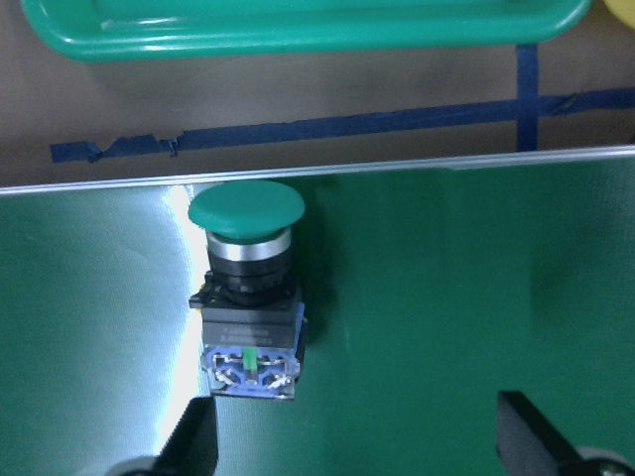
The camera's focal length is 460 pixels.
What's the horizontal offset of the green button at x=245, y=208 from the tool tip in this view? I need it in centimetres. Should be 3.7 centimetres left.
